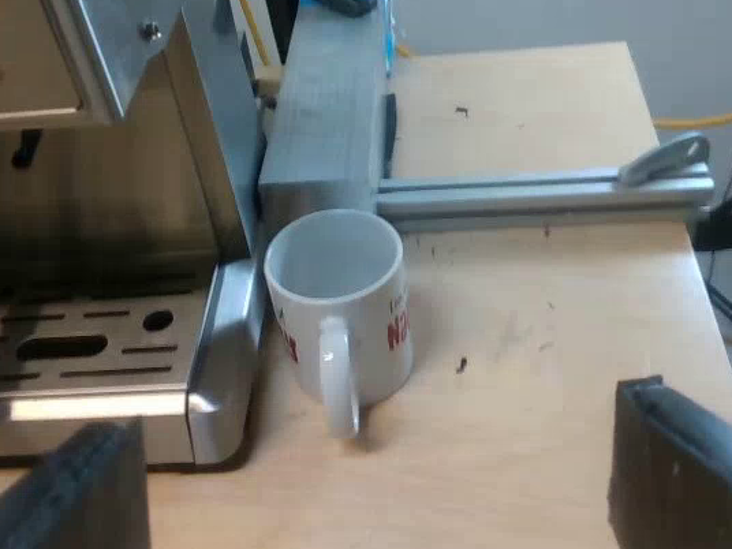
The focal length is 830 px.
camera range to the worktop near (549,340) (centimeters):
54
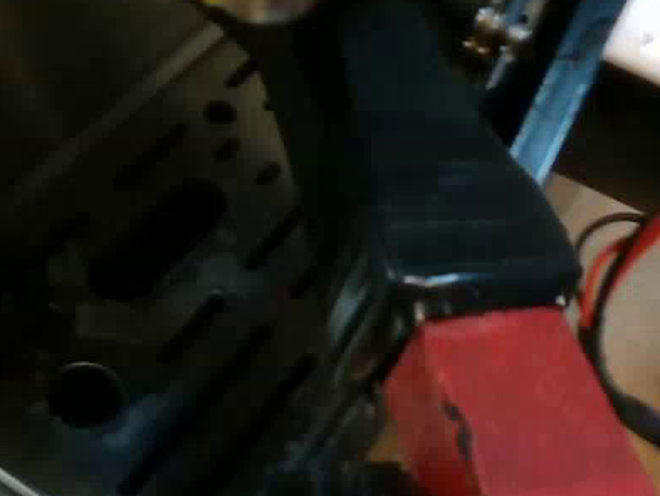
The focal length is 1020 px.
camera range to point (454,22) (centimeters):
17
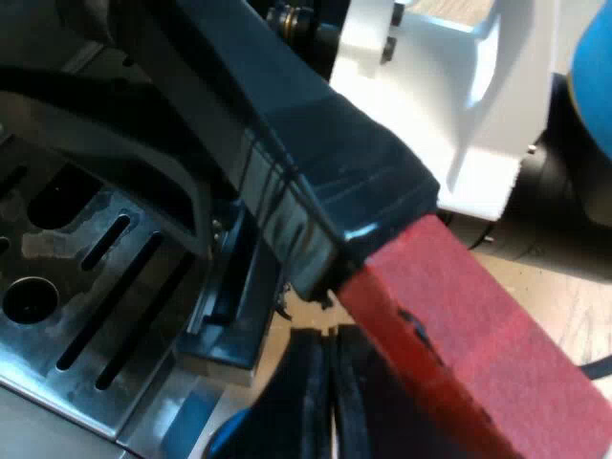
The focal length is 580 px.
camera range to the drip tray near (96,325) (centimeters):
22
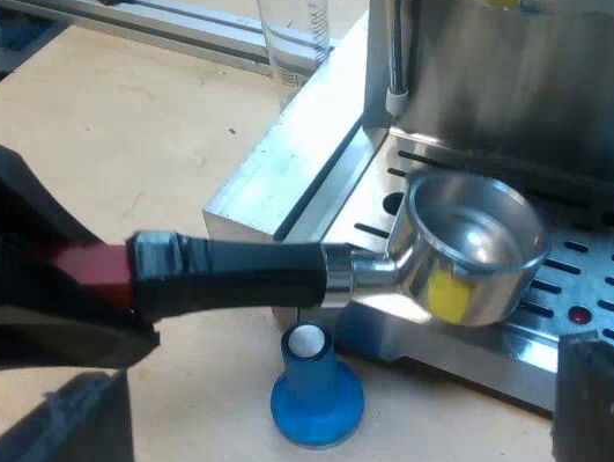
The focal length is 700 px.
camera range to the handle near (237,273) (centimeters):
26
